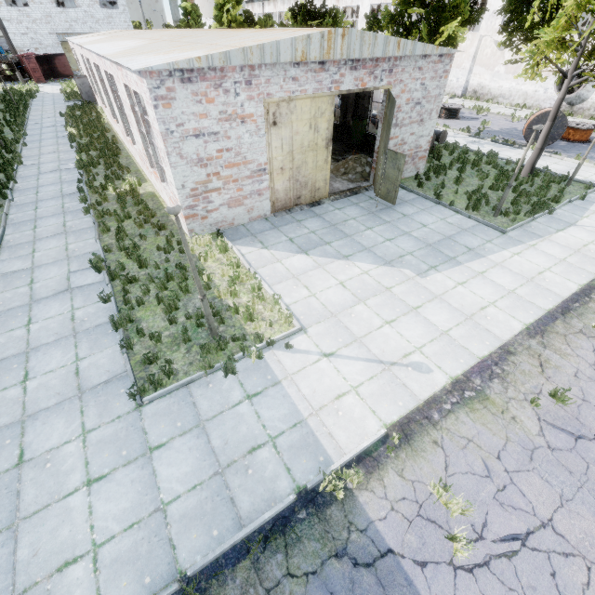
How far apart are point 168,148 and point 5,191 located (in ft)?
38.0

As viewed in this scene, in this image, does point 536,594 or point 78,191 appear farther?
point 78,191

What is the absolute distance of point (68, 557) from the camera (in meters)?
4.38

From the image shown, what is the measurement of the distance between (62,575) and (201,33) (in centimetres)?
1953

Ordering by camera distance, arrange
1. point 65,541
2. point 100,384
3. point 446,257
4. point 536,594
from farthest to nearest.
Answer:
point 446,257
point 100,384
point 65,541
point 536,594

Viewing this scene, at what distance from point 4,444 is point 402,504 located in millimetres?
7258

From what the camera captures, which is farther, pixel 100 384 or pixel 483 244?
pixel 483 244

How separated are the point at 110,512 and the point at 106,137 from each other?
2362 centimetres

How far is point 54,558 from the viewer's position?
4371mm

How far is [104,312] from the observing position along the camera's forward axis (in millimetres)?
8156

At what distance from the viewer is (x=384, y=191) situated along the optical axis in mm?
12836

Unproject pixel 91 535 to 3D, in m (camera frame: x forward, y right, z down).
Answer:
(4.56, -3.16, 3.66)

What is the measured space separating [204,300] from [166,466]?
325 centimetres

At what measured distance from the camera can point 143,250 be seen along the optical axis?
1045 centimetres

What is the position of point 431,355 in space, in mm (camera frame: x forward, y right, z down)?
(7047, 3182, 1376)

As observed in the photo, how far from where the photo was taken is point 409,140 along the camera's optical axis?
14102 mm

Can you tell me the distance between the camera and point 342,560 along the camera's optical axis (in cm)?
427

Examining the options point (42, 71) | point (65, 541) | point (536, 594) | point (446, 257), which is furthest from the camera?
point (42, 71)

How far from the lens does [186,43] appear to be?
11375mm

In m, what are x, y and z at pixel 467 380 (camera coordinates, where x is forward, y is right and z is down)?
(6.54, 3.73, 1.83)

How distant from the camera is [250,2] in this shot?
190 feet

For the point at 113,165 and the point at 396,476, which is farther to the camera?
the point at 113,165

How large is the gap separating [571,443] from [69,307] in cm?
1207
